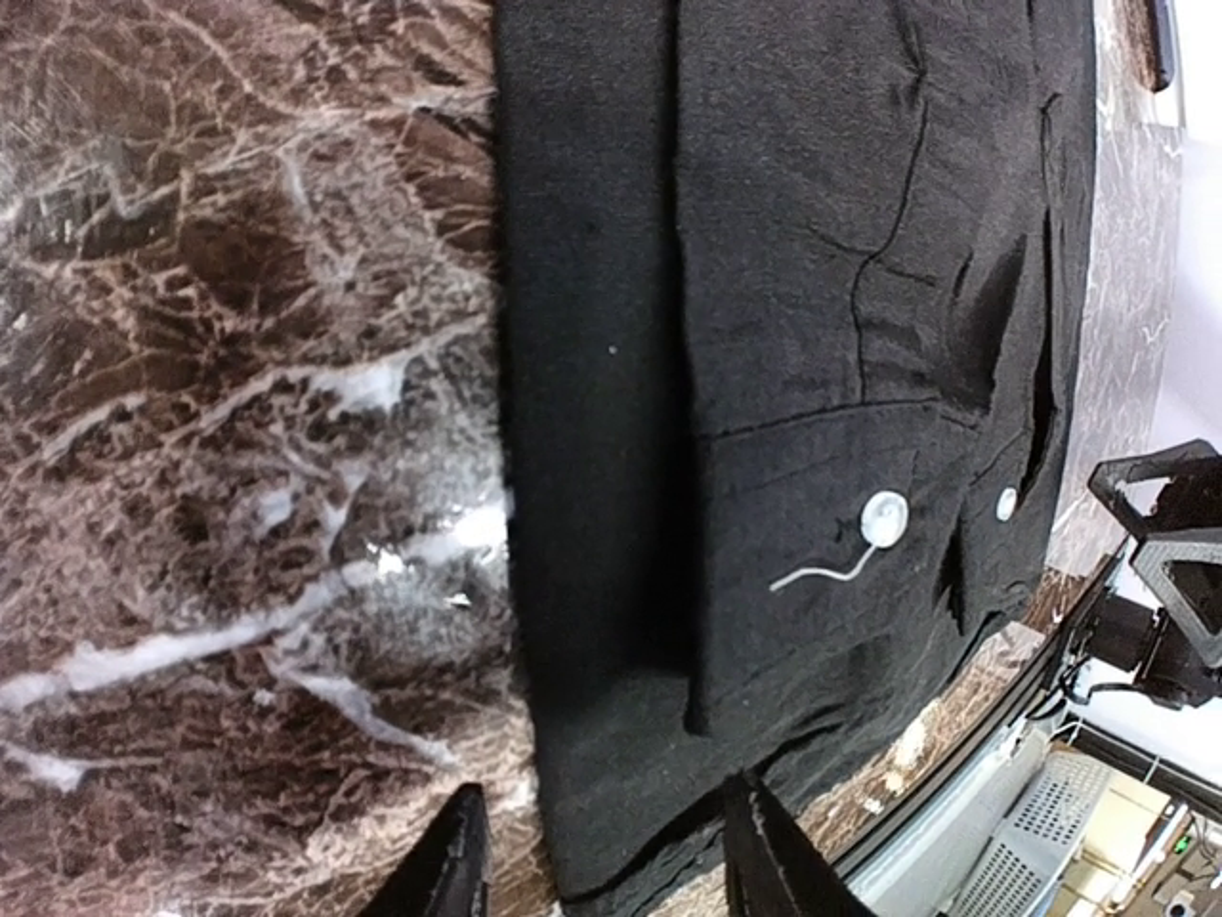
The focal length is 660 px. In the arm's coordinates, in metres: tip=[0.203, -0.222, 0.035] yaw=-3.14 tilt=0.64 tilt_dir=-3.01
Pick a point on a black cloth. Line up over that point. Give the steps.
Black cloth: at (799, 220)
Spot straight below the gripper: (541, 740)
Gap right in the picture ≈ 0.051 m
Gap up in the picture ≈ 0.085 m
Picture right, in the arm's axes = (cos(yaw), sin(yaw)) = (cos(-3.14), sin(-3.14)) = (-1.000, -0.002)
Picture up, in the arm's axes = (-sin(yaw), cos(yaw)) = (0.002, -1.000)
Move = gap right × picture right + gap up × picture up = 0.051 × (-1.000, -0.002) + 0.085 × (0.002, -1.000) = (-0.051, -0.085) m
Goal = tip + move = (0.203, -0.222) + (-0.051, -0.085) = (0.152, -0.307) m
Length of the move = √((-0.051)² + (-0.085)²) = 0.099 m
Lined up to begin with (within 0.02 m)? 0.099 ≥ 0.02, so no
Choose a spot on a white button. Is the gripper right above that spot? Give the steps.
White button: at (884, 516)
Spot straight below the gripper: (541, 740)
Gap right in the picture ≈ 0.074 m
Gap up in the picture ≈ 0.028 m
Picture right, in the arm's axes = (cos(yaw), sin(yaw)) = (cos(-3.14), sin(-3.14)) = (-1.000, -0.002)
Picture up, in the arm's axes = (-sin(yaw), cos(yaw)) = (0.002, -1.000)
Move = gap right × picture right + gap up × picture up = 0.074 × (-1.000, -0.002) + 0.028 × (0.002, -1.000) = (-0.074, -0.028) m
Goal = tip + move = (0.203, -0.222) + (-0.074, -0.028) = (0.129, -0.250) m
Length of the move = √((-0.074)² + (-0.028)²) = 0.079 m
Lined up (within 0.02 m)? 0.079 ≥ 0.02, so no
